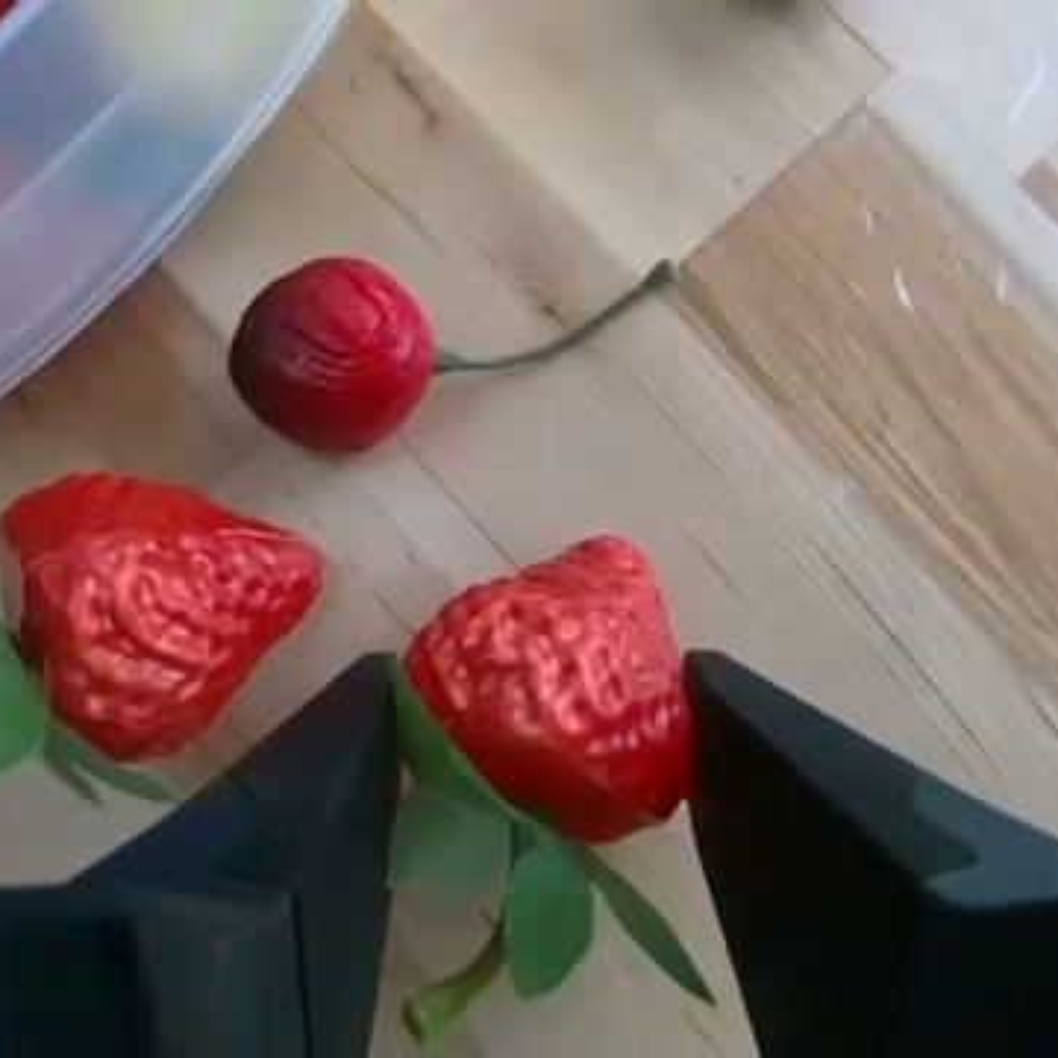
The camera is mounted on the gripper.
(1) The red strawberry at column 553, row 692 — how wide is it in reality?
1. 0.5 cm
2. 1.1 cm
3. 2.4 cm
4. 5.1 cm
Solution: 3. 2.4 cm
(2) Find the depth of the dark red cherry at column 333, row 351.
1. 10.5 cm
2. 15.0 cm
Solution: 1. 10.5 cm
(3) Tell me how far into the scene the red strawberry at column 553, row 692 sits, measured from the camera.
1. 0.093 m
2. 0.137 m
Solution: 1. 0.093 m
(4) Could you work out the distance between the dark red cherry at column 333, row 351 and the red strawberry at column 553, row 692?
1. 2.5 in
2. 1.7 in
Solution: 2. 1.7 in
